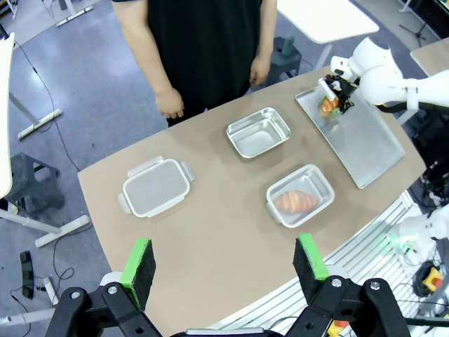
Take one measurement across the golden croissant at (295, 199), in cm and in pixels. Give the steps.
Physical size ≈ 6.9 cm
Edge pixels: (294, 190), (297, 213)
Size in pixels = √((297 - 294)² + (213 - 190)²) = 23 px
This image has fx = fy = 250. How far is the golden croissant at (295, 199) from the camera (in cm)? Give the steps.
Depth = focal length × physical size / size in pixels = 250 × 6.9 / 23 = 75.0 cm
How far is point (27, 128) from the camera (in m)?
1.71
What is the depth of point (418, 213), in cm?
88.6
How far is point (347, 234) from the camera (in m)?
0.72
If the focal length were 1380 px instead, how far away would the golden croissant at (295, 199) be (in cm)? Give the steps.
Depth = focal length × physical size / size in pixels = 1380 × 6.9 / 23 = 414.0 cm
